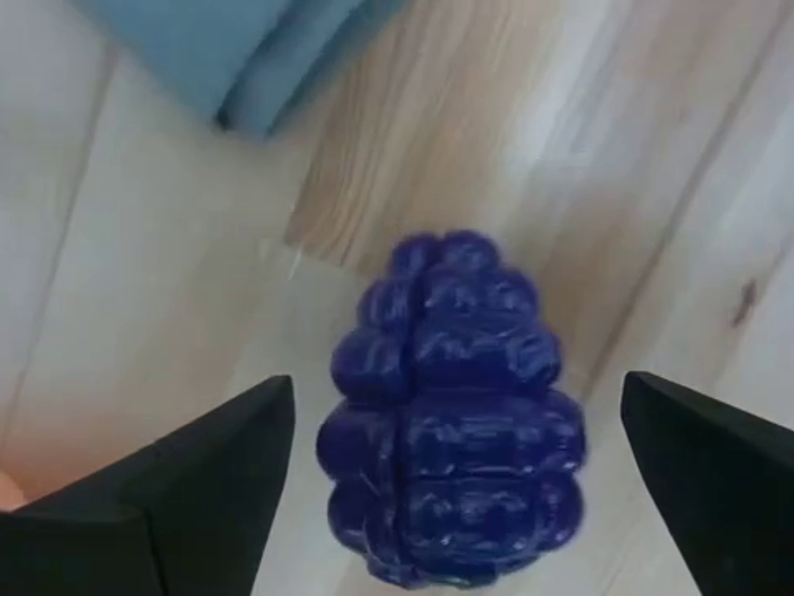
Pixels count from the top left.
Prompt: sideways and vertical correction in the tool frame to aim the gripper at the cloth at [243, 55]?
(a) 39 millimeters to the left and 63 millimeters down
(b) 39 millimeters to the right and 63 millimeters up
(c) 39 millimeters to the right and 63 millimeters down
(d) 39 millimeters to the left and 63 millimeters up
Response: (d)

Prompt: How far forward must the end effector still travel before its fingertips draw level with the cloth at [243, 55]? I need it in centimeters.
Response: 0.6 centimeters.

